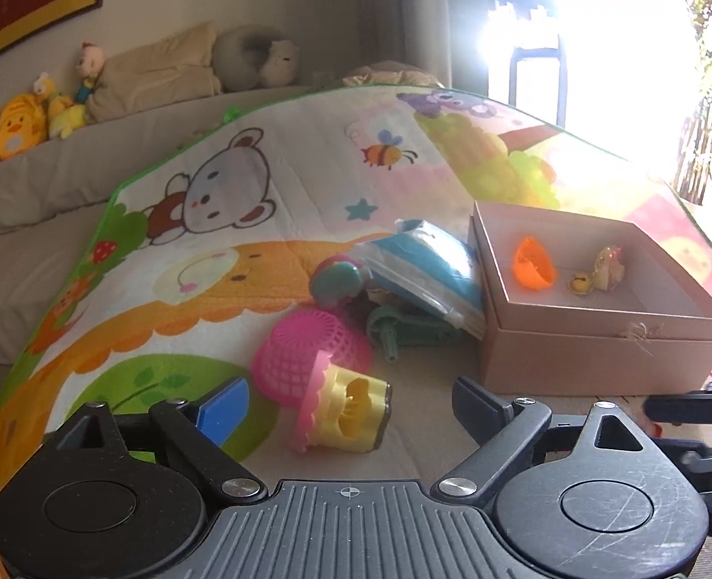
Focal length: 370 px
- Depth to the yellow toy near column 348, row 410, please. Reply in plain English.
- Approximately 17.3 cm.
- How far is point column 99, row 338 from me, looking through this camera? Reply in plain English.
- It's roughly 27.2 cm from the lens.
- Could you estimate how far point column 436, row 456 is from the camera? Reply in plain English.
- 18.2 cm or so.
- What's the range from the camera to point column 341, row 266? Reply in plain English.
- Somewhere near 26.0 cm.
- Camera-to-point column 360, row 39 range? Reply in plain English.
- Depth: 113.7 cm.
